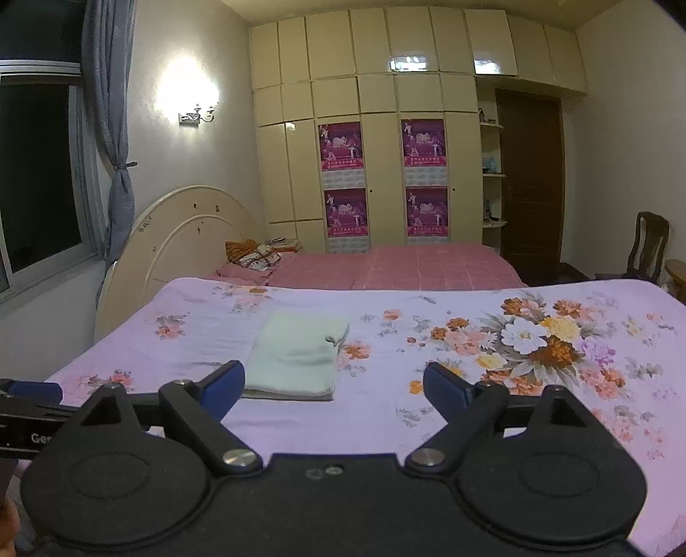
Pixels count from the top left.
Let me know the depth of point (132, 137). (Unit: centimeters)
128.5 cm
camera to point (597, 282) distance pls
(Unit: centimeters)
80.9 cm
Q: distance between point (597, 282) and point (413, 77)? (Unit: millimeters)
2461 mm
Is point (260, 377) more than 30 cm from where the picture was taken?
yes
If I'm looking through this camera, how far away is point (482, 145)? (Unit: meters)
2.791 m
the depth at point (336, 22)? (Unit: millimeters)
2241 mm
